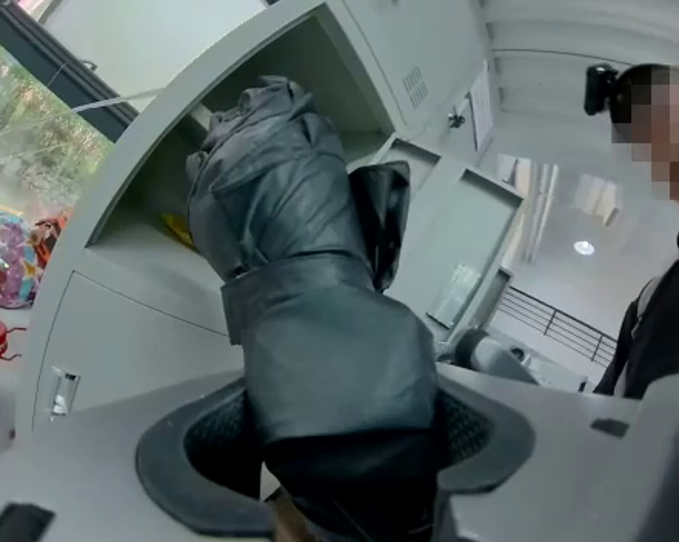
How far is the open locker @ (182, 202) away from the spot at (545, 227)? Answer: I get 651.6 centimeters.
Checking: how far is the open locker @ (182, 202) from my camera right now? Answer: It's 53.9 centimeters away.
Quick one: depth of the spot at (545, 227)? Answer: Roughly 431.5 centimeters.
